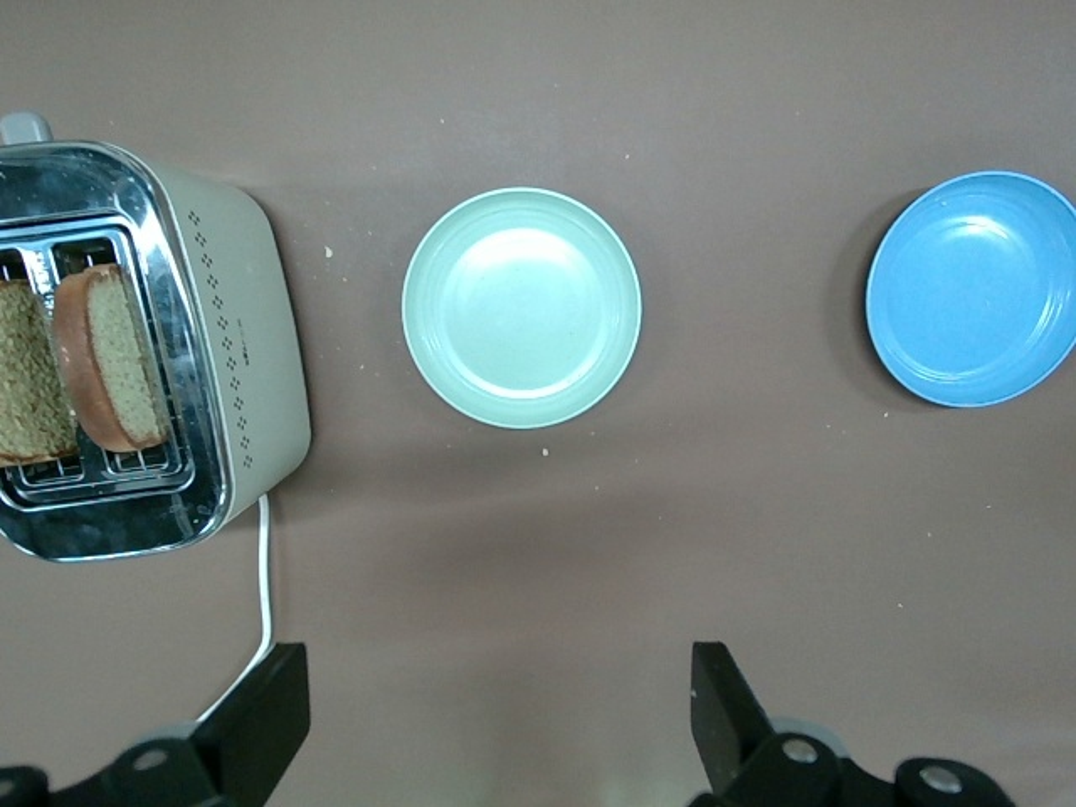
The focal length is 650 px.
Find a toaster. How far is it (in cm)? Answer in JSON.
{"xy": [189, 236], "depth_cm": 39.2}
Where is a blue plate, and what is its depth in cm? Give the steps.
Pixel: (972, 273)
Endpoints: (970, 175), (970, 406)
Size in the image = 406 - 175 = 231 px
True size: about 19.7 cm
Depth = focal length * true size / size in the image = 650 * 19.7 / 231 = 55.4 cm
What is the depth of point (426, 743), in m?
0.64
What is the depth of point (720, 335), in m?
0.57
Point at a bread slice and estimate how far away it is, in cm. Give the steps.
Pixel: (103, 352)
Endpoints: (78, 272), (130, 450)
Size in the image = sqrt((130 - 78)^2 + (450 - 272)^2) = 185 px
True size: about 9.8 cm
Depth = focal length * true size / size in the image = 650 * 9.8 / 185 = 34.4 cm
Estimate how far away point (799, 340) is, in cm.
57.5
